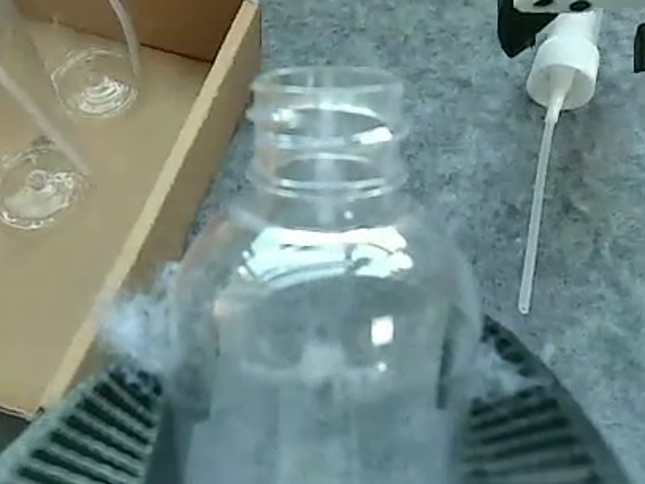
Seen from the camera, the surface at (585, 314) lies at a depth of 23.8 cm.
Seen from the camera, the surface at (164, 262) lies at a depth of 22.6 cm.
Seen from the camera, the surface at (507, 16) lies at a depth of 22.6 cm.
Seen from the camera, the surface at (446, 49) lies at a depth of 28.4 cm.
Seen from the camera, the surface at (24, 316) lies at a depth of 22.9 cm.
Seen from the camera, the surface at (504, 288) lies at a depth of 24.1 cm.
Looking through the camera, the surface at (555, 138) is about 26.7 cm away.
